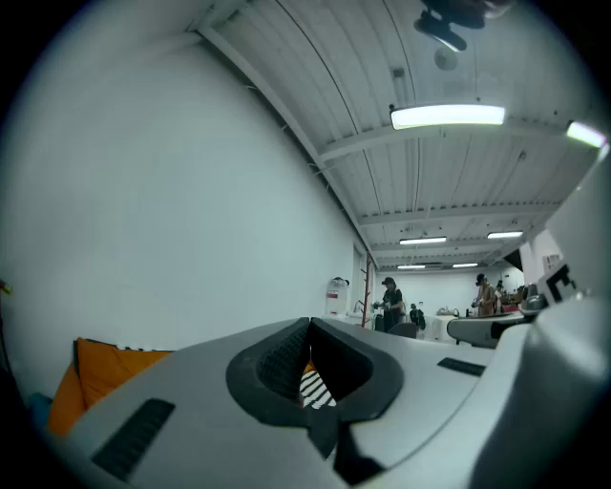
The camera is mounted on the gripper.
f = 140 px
Find the depth of pixel (323, 199).
2.22 m.
I'd like to know which is nearer the camera: pixel (301, 191) or pixel (261, 266).
Pixel (261, 266).
Estimate the distance between the camera and pixel (306, 199).
1.79 m.
From the camera, how far is pixel (193, 223)?
0.71 m.
What's the camera depth reading for pixel (280, 246)?
1.32 m.
